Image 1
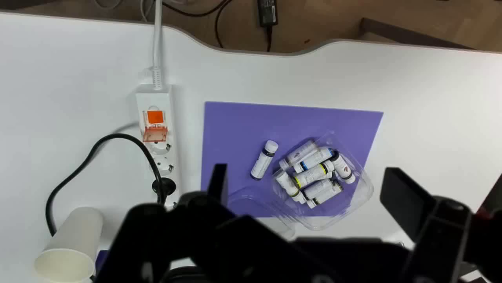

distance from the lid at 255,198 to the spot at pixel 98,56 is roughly 372 mm
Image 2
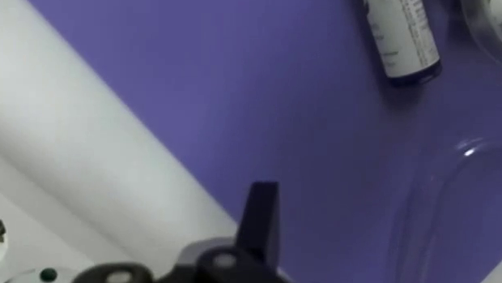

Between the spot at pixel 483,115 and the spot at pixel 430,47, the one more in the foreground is the spot at pixel 430,47.
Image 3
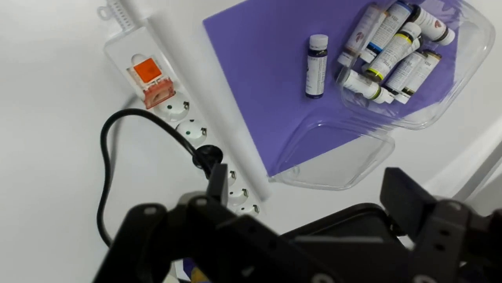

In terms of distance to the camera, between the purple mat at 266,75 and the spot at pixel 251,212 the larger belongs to the spot at pixel 251,212.
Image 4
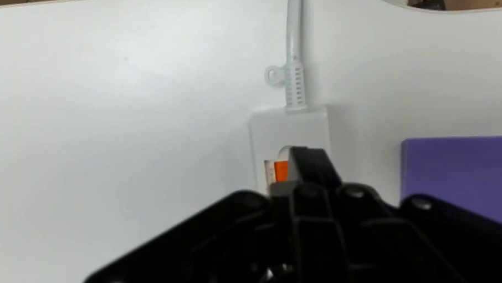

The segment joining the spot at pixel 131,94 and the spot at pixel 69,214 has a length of 108 mm.
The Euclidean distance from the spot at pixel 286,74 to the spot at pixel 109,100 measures 130 mm.
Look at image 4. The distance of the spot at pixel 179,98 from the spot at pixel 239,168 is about 65 mm.
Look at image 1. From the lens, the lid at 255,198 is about 588 mm away.
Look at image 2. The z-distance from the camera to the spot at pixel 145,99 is 242 mm.
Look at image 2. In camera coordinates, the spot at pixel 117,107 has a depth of 240 mm.
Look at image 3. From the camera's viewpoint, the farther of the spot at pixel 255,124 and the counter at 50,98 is the spot at pixel 255,124.
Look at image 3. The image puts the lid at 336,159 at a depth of 486 mm.
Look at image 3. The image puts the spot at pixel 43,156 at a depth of 354 mm.
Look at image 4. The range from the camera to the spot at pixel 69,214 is 311 mm.
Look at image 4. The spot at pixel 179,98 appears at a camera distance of 284 mm.
